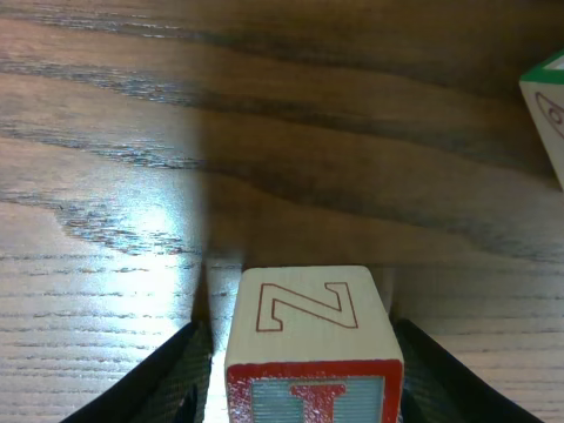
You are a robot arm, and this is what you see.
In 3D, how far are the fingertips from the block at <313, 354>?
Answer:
0.03 meters
